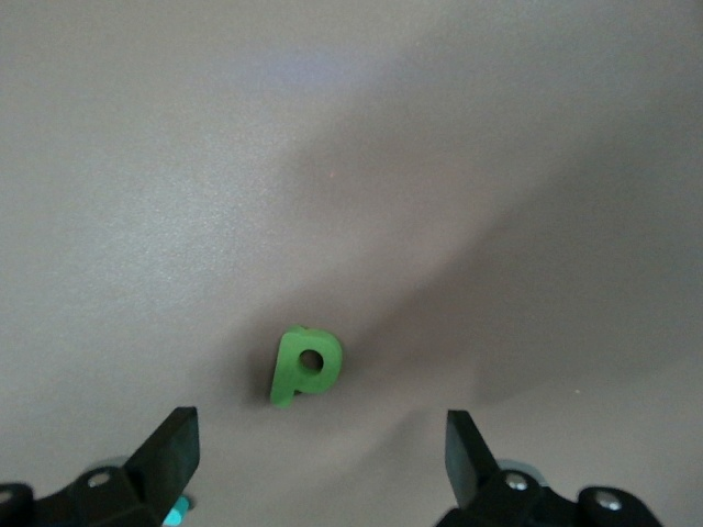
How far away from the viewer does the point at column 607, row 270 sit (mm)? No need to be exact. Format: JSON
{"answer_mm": 160}
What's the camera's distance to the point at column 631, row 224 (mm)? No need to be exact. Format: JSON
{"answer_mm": 156}
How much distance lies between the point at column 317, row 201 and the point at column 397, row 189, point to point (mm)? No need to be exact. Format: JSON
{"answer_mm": 29}
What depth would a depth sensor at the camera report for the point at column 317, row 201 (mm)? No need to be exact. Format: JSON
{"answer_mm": 157}
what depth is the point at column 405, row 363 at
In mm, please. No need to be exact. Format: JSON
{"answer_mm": 170}
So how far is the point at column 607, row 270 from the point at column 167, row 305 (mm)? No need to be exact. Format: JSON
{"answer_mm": 170}
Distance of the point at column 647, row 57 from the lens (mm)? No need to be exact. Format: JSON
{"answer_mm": 144}
